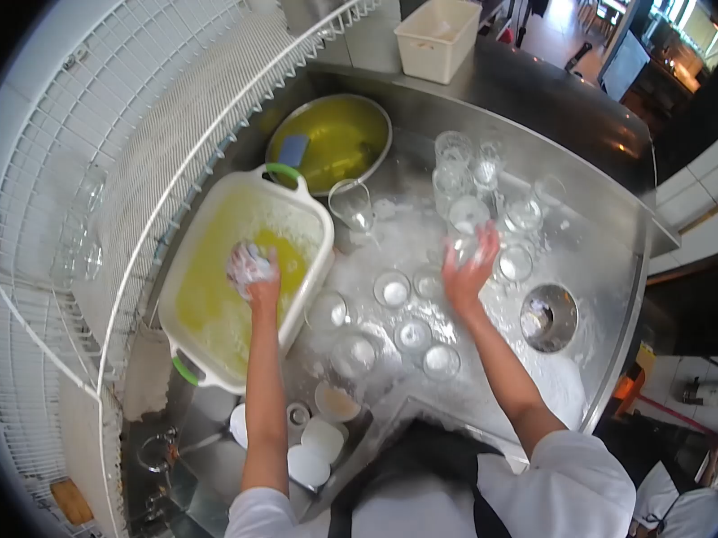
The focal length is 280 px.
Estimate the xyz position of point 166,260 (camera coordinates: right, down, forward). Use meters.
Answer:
(-0.491, -0.025, 0.578)

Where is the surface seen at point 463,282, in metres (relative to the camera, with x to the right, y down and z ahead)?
(0.170, 0.022, 0.428)

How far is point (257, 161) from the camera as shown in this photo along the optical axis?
674 mm

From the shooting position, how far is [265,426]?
0.36 metres

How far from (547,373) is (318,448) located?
0.82m

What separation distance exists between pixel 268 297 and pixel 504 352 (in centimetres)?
43.4

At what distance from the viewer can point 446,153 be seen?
0.61 m

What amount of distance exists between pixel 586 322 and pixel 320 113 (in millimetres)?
930

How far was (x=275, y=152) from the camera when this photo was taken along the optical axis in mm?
681

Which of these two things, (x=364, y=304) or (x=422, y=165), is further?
(x=422, y=165)

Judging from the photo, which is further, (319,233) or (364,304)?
(364,304)

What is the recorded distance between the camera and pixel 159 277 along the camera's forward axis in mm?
576

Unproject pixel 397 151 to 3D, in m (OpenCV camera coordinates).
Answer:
(0.119, -0.382, 0.829)

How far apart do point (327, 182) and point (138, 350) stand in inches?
27.75

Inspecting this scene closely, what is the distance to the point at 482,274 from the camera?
42.9cm

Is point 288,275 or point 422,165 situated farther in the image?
point 422,165

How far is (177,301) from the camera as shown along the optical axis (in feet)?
1.89

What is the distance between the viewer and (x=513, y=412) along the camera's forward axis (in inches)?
14.38

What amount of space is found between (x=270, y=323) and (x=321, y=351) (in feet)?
0.64

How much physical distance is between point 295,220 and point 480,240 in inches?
14.54

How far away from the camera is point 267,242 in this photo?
57.3 centimetres
